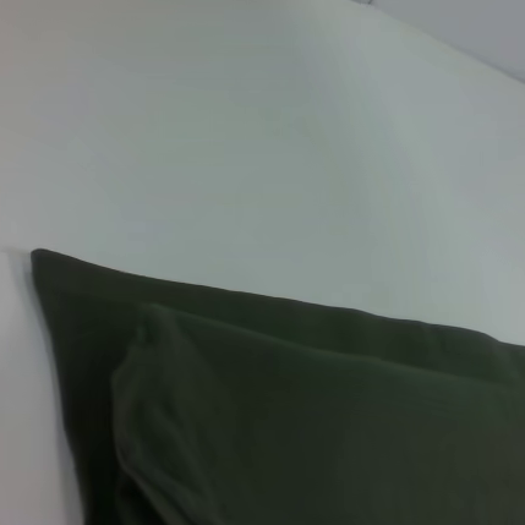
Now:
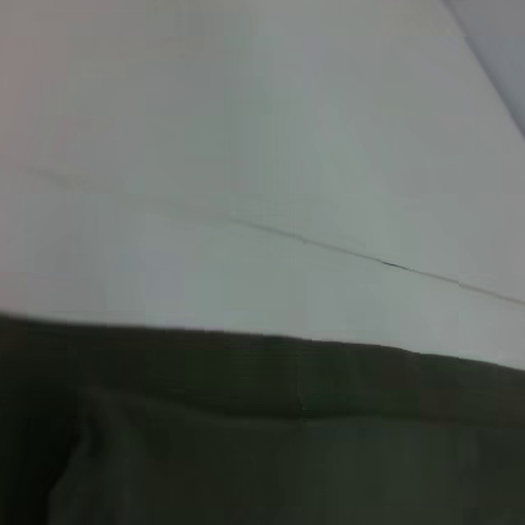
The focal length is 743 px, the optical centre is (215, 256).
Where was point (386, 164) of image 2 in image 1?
out of view
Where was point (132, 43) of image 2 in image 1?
[257, 169]
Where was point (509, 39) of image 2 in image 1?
out of view
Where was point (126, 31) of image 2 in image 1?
[250, 158]
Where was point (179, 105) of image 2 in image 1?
[309, 225]
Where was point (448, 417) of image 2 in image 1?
out of view
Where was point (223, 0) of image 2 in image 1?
[341, 123]
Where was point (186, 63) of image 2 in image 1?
[311, 183]
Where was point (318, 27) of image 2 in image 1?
[440, 140]
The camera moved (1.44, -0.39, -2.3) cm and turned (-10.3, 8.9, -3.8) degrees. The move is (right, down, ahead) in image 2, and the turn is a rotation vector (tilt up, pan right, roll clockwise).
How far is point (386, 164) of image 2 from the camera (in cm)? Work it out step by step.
Match in image 1: out of view, so can't triangulate
Depth by eye ≈ 65.8 cm
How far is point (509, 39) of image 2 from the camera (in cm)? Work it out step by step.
Match in image 1: out of view, so can't triangulate
Depth by eye ≈ 104.6 cm
